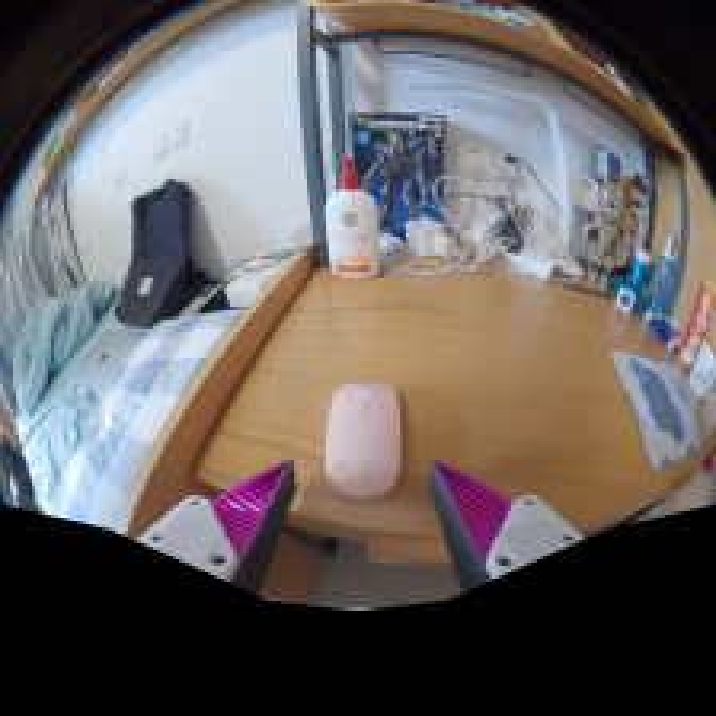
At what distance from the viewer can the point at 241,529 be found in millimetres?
81

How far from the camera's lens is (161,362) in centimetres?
38.6

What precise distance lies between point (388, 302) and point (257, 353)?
199mm

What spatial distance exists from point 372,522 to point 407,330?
0.775 ft

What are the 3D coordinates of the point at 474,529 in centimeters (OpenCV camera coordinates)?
(4.3, 6.4, 8.2)

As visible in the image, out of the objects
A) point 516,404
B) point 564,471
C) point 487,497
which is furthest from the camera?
point 516,404

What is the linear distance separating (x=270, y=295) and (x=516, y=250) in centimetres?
46.1

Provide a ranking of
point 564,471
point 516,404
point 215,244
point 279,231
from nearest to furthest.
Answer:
point 564,471 → point 516,404 → point 279,231 → point 215,244

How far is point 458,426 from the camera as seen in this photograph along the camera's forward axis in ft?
0.799

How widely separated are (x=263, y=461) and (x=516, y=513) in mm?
210

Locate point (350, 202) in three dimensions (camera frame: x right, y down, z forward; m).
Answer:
(-0.013, -0.230, 0.373)

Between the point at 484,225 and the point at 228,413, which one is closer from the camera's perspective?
the point at 228,413

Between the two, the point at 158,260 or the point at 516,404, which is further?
the point at 158,260

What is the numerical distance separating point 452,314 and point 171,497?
0.402m

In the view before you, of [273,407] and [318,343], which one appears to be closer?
[273,407]

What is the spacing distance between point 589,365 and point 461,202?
1.540 feet

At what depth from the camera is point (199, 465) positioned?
8.84 inches

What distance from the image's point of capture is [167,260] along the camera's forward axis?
680 mm

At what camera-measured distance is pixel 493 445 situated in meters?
0.224

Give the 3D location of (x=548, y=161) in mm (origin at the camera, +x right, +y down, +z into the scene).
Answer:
(451, -465, 407)

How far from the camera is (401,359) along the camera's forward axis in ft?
1.031

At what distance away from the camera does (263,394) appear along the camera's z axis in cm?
28.8

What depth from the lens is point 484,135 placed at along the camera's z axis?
0.424 meters
